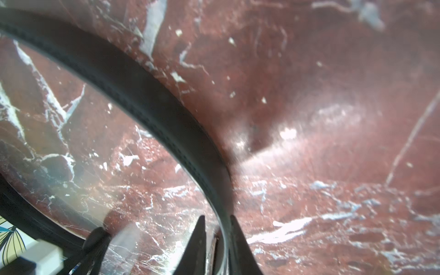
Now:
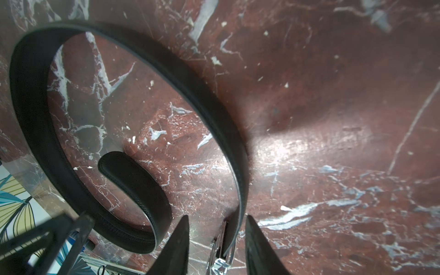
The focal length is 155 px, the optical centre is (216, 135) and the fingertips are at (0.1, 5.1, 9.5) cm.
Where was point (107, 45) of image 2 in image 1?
[47, 66]
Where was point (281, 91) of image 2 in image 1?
[259, 107]
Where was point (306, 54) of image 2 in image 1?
[283, 63]
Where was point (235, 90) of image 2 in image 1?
[206, 109]
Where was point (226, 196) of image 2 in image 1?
[214, 216]
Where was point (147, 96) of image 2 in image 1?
[107, 120]
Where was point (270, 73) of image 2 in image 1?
[243, 88]
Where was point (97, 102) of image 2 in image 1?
[54, 130]
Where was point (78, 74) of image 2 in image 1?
[25, 101]
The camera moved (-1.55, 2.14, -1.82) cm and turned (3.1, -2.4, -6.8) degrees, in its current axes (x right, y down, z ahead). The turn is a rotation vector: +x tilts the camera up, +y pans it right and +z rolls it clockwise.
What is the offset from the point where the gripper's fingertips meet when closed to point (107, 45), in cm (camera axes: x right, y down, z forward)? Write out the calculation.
Match in image 1: (47, 66)
Lens distortion: small
With the camera's turn undone = (47, 66) rotated by (-3.1, 2.4, 6.8) degrees = (73, 61)
Parallax in x = 73 - 107 = -34 px
Pixels from centre = 73 - 216 = -143 px
Depth = (focal length * move right - pixels from centre * move ahead) / parallax = (155 * (-1.55) - (-143) * (-1.82)) / (-34) = (-240.25 - 260.26) / (-34) = -500.51 / (-34) = 14.7 cm
Right of the camera ≈ -10.4 cm
Down from the camera ≈ -8.0 cm
From the fingertips = (right, down, depth) - fingertips = (-10.4, -8.0, 14.7) - (0.1, 5.1, 9.5) = (-10.5, -13.1, 5.2) cm
Between the fingers? no
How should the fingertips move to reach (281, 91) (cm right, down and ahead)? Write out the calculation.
Match in image 1: (259, 107)
Lens distortion: small
With the camera's turn undone = (259, 107) rotated by (-3.1, 2.4, 6.8) degrees = (268, 121)
Parallax in y = 121 - 91 = 30 px
Pixels from centre = 121 - 135 = -14 px
Depth = (focal length * move down - pixels from centre * move ahead) / parallax = (155 * 2.14 - (-14) * (-1.82)) / 30 = (331.7 - 25.48) / 30 = 306.22 / 30 = 10.2 cm
Right of the camera ≈ 4.3 cm
Down from the camera ≈ -2.7 cm
From the fingertips = (right, down, depth) - fingertips = (4.3, -2.7, 10.2) - (0.1, 5.1, 9.5) = (4.2, -7.8, 0.7) cm
Between the fingers? no
